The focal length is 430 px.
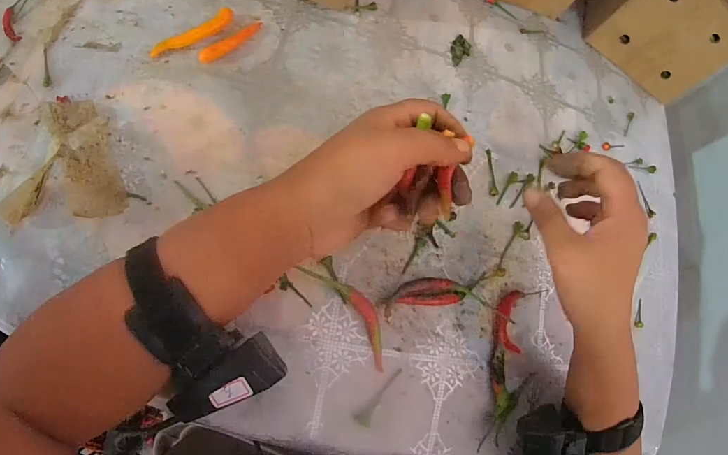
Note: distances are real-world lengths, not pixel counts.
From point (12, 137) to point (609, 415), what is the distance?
1.560 ft

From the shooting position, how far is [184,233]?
20.1 cm

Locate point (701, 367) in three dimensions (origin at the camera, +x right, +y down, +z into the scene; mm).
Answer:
(621, 287, 587)

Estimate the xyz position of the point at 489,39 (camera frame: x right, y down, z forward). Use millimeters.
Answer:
(125, -184, 385)

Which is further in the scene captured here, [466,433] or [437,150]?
[466,433]

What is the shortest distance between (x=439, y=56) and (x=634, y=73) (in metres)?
0.296

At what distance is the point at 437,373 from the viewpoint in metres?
0.290

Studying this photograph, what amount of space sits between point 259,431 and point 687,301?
829mm

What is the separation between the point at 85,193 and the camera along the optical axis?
0.230 metres

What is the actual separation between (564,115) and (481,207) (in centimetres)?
15.3

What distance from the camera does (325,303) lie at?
0.281 m

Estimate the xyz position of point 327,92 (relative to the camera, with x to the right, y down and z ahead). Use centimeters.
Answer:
(-2.8, -10.3, 31.7)

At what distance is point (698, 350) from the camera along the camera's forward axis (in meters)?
0.604

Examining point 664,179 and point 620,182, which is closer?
point 620,182

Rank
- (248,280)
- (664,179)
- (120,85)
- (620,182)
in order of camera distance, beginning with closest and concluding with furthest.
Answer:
(248,280)
(620,182)
(120,85)
(664,179)

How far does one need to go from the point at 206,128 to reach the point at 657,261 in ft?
1.480

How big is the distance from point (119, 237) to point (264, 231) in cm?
11.9

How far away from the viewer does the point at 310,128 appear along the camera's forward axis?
1.000 ft

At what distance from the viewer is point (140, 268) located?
19.5 centimetres

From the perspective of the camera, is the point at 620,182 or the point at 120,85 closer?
the point at 620,182

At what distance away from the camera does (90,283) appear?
0.190 metres

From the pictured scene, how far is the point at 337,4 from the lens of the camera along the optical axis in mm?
334

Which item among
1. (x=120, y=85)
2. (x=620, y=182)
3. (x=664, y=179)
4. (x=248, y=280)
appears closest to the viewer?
(x=248, y=280)
